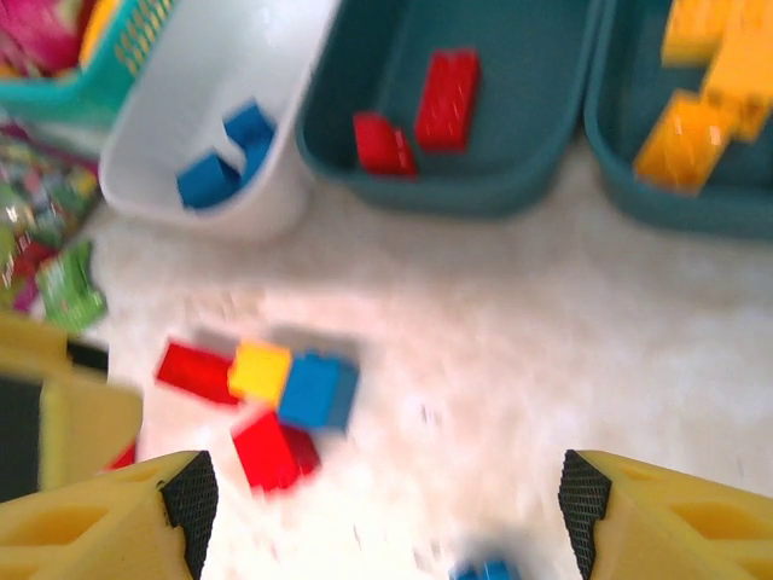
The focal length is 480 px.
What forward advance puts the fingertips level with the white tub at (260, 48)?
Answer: approximately 0.411 meters
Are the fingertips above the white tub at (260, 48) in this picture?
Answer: no
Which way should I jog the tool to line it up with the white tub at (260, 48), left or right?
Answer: left
